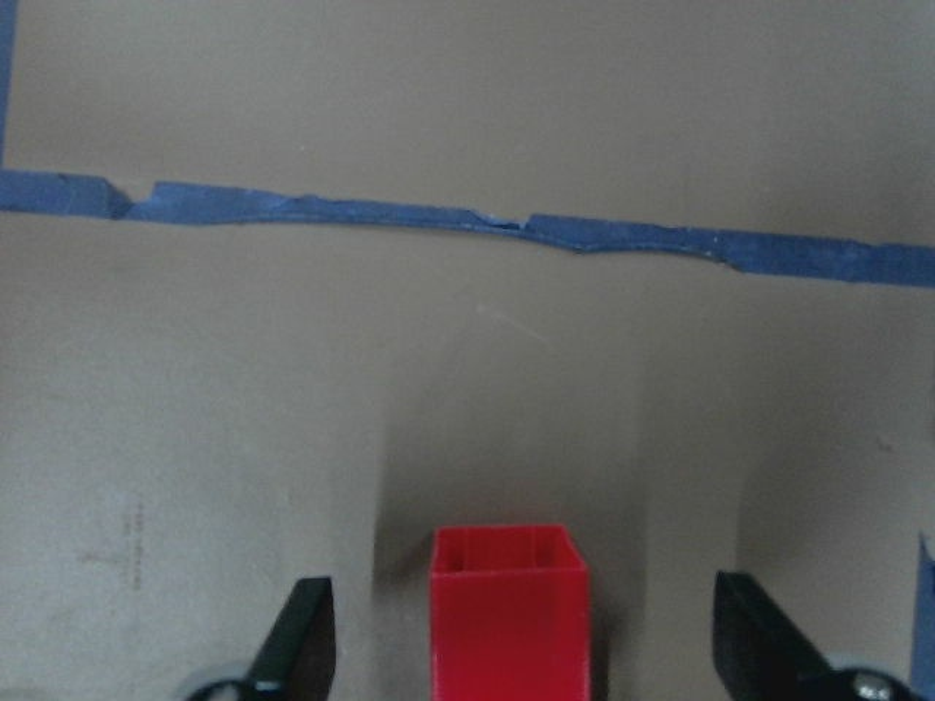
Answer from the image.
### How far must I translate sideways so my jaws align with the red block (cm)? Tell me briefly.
Should be 0.4 cm left.

